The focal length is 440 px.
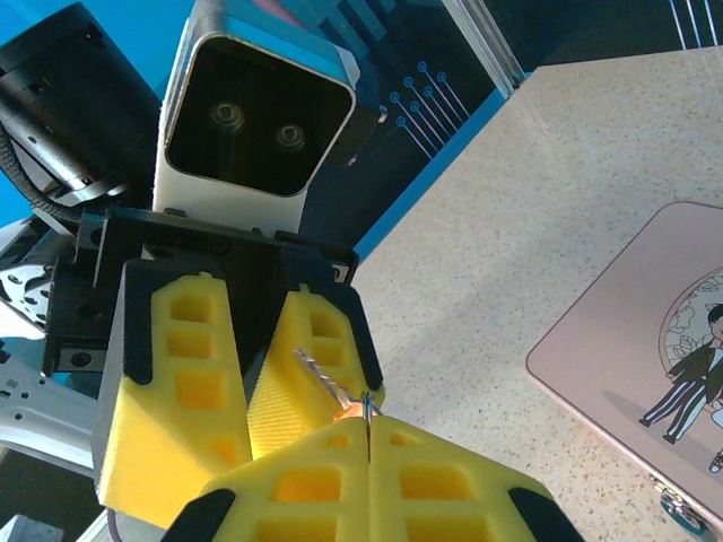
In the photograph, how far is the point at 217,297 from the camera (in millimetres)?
118

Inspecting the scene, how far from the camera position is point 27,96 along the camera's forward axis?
0.529 feet

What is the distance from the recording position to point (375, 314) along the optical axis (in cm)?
65.1

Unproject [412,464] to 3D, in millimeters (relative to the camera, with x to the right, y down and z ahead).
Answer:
(8, 31, 72)

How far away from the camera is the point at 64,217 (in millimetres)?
201

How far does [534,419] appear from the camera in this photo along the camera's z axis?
0.394 metres

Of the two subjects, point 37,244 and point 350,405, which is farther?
point 37,244

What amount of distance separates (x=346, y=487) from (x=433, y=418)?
0.428 metres

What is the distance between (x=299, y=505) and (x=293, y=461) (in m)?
0.013

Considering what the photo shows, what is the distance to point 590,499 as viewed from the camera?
0.328m

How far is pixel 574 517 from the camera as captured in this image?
0.327 meters

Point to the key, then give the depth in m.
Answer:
(325,378), 0.116 m

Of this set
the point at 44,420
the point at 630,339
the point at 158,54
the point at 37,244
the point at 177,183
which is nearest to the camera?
the point at 177,183

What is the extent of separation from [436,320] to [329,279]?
0.425 m

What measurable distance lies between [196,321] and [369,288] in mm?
588

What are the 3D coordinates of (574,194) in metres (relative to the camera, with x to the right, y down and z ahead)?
(0.254, -0.097, 0.529)

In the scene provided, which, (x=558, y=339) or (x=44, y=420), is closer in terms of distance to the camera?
(x=558, y=339)

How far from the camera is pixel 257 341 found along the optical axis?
15.2 centimetres
